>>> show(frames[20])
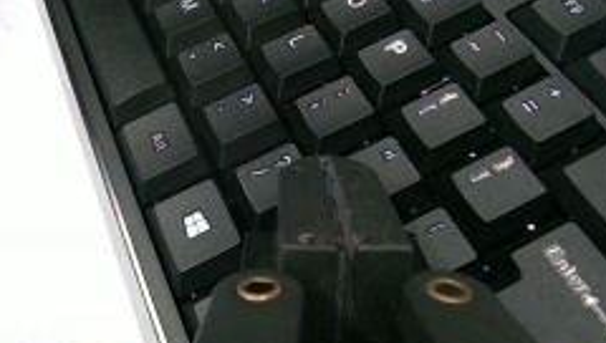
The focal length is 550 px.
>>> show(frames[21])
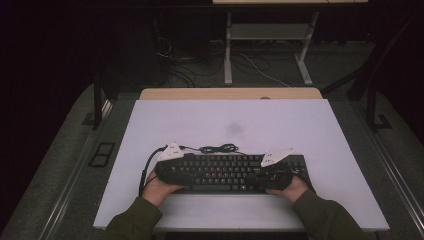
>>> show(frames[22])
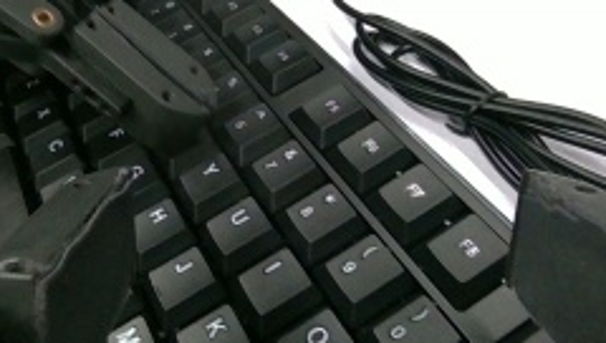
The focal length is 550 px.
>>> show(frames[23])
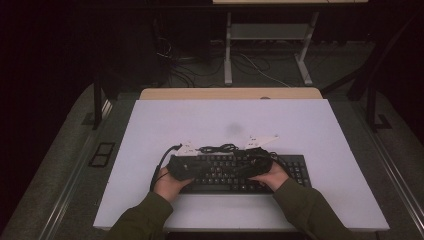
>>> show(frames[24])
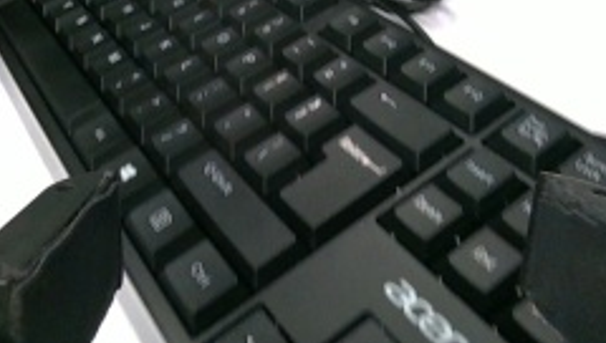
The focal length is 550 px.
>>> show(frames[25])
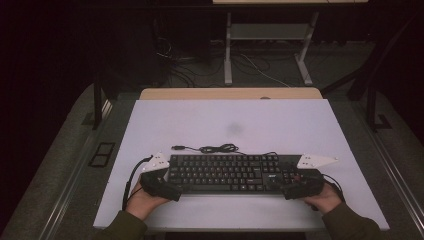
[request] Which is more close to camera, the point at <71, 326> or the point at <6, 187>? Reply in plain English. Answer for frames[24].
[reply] The point at <71, 326> is closest.
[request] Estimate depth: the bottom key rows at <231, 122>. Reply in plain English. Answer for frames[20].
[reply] Around 12.6 centimeters.
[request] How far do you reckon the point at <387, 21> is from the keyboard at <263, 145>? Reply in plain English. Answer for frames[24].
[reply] I'd say 7.3 centimeters.
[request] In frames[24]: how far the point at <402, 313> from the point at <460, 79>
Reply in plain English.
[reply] Close to 8.4 centimeters.
